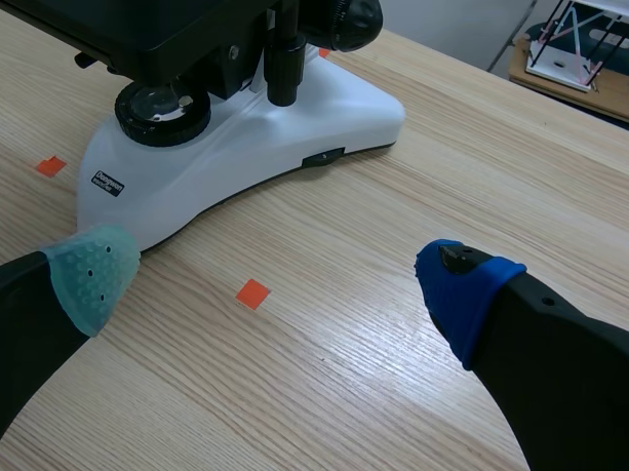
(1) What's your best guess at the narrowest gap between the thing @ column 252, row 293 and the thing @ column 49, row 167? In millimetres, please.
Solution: 198
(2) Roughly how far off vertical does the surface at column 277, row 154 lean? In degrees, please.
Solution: 8
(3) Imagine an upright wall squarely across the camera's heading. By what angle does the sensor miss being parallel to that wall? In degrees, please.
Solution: 57
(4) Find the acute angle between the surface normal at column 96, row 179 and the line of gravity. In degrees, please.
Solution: 17
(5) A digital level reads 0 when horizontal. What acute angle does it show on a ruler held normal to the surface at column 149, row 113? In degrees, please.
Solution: 85
